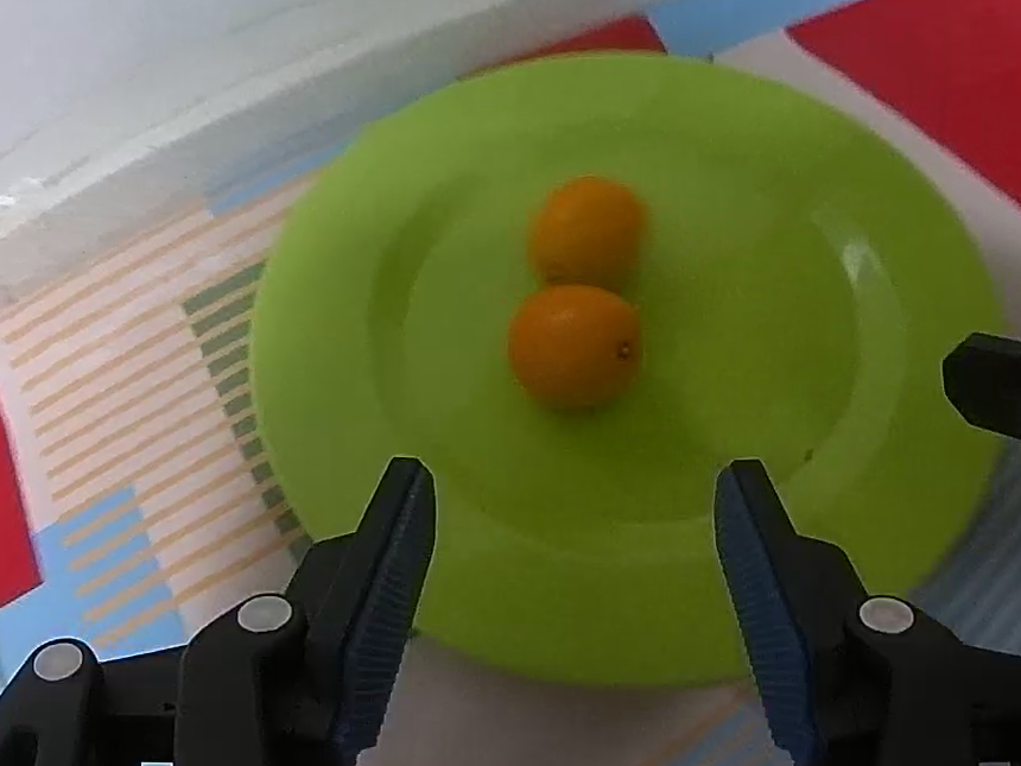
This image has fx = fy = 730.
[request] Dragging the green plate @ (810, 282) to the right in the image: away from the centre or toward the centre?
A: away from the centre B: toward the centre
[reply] A
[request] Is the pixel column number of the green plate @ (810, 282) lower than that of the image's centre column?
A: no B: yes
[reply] A
